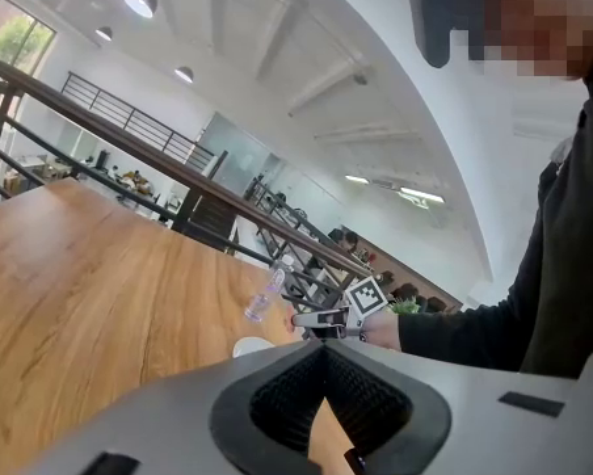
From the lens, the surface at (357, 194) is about 6.7 m away.
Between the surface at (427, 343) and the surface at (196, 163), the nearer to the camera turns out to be the surface at (427, 343).
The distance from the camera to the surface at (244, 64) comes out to 4.2 m.
